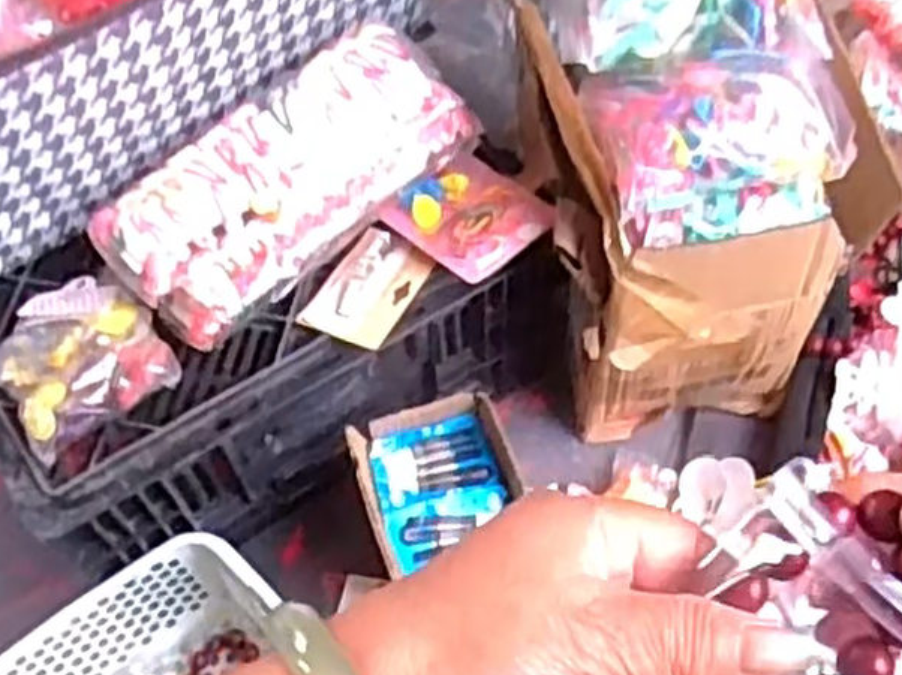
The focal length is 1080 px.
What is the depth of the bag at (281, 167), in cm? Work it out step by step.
Edges: (135, 296), (431, 65)
Actual span: about 23.0 cm
Apparent span = sqrt((431 - 135)^2 + (296 - 65)^2) = 375 px
Distance = focal length * actual span / apparent span = 1080 * 23.0 / 375 = 66.2 cm
